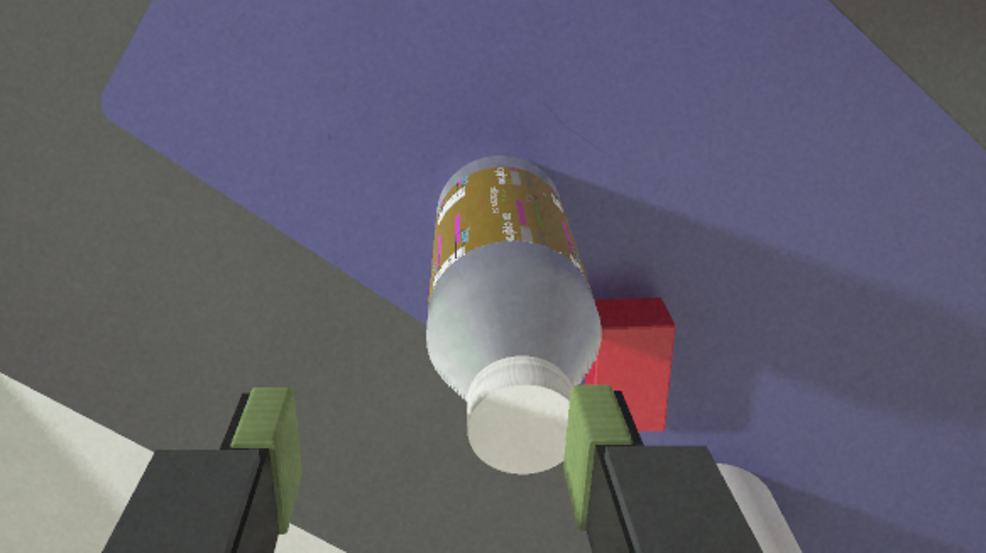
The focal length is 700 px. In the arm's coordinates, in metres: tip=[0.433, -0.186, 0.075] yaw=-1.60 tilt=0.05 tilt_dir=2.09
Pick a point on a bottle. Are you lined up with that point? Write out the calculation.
Bottle: at (509, 312)
Spot straight below the gripper: (440, 297)
Gap right in the picture ≈ 0.021 m
Gap up in the picture ≈ 0.005 m (measured in the arm's xy plane; from this camera angle, the point appears below the landing spot)
Picture right, in the arm's axes = (cos(yaw), sin(yaw)) = (cos(-1.60), sin(-1.60)) = (-0.029, -1.000)
Picture up, in the arm's axes = (-sin(yaw), cos(yaw)) = (1.000, -0.029)
Move = gap right × picture right + gap up × picture up = 0.021 × (-0.029, -1.000) + 0.005 × (1.000, -0.029) = (0.004, -0.021) m
New position = tip + move = (0.433, -0.186) + (0.004, -0.021) = (0.437, -0.207) m
Distance to move = √(0.004² + (-0.021)²) = 0.021 m
Lined up (within 0.02 m)? 0.021 ≥ 0.02, so no
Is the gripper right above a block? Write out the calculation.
Block: at (636, 355)
Spot straight below the gripper: (440, 297)
Gap right in the picture ≈ 0.087 m
Gap up in the picture ≈ -0.071 m
Picture right, in the arm's axes = (cos(yaw), sin(yaw)) = (cos(-1.60), sin(-1.60)) = (-0.029, -1.000)
Picture up, in the arm's axes = (-sin(yaw), cos(yaw)) = (1.000, -0.029)
Move = gap right × picture right + gap up × picture up = 0.087 × (-0.029, -1.000) + (-0.071) × (1.000, -0.029) = (-0.074, -0.085) m
New position = tip + move = (0.433, -0.186) + (-0.074, -0.085) = (0.359, -0.271) m
Distance to move = √((-0.074)² + (-0.085)²) = 0.113 m
Lined up (within 0.02 m)? 0.113 ≥ 0.02, so no
